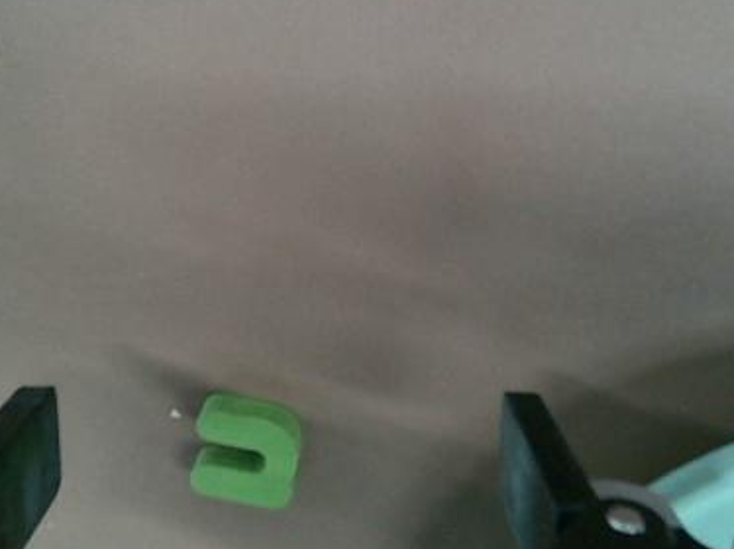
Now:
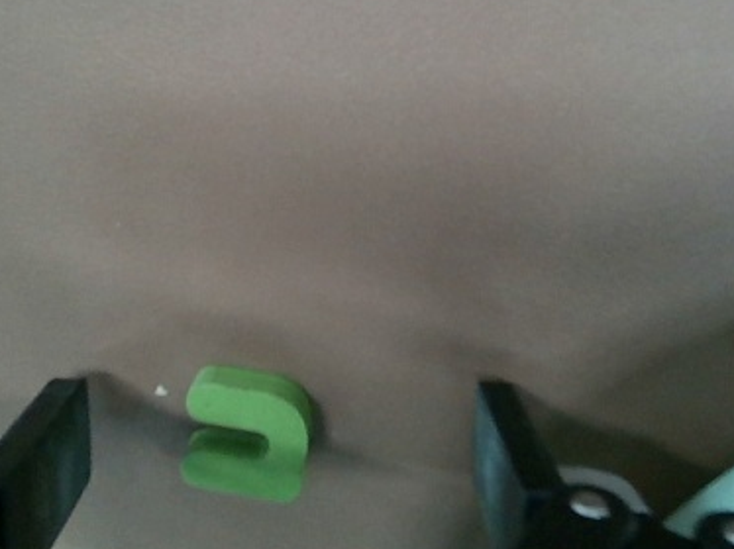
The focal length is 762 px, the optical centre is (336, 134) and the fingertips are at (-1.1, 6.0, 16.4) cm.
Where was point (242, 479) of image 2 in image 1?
[243, 488]
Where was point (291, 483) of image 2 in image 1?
[284, 492]
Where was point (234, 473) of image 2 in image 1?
[236, 483]
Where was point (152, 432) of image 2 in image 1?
[166, 445]
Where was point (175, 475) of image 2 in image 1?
[186, 482]
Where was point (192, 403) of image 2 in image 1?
[201, 425]
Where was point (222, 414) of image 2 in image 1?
[226, 436]
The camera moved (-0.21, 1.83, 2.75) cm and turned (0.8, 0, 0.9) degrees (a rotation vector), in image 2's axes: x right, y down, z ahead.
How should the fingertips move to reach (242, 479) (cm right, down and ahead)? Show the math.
Same point in image 1: (243, 488)
Lens distortion: small, but there's too little parallax to triangulate reliably
Depth by eye ≈ 14.6 cm
Right of the camera = (x - centre x) × depth / focal length = (242 - 336) × 14.6 / 762 = -1.8 cm
Down from the camera = (y - centre y) × depth / focal length = (479 - 134) × 14.6 / 762 = 6.6 cm
From the fingertips = (right, down, depth) - fingertips = (-1.8, 6.6, 14.6) - (-1.1, 6.0, 16.4) = (-0.7, 0.6, -1.8) cm
Between the fingers? yes
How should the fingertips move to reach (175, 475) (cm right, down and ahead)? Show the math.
Same point in image 1: (186, 482)
Lens distortion: small, but there's too little parallax to triangulate reliably
Depth by eye ≈ 15.4 cm
Right of the camera = (x - centre x) × depth / focal length = (175 - 336) × 15.4 / 762 = -3.3 cm
Down from the camera = (y - centre y) × depth / focal length = (475 - 134) × 15.4 / 762 = 6.9 cm
From the fingertips = (right, down, depth) - fingertips = (-3.3, 6.9, 15.4) - (-1.1, 6.0, 16.4) = (-2.2, 0.9, -1.0) cm
Between the fingers? maybe
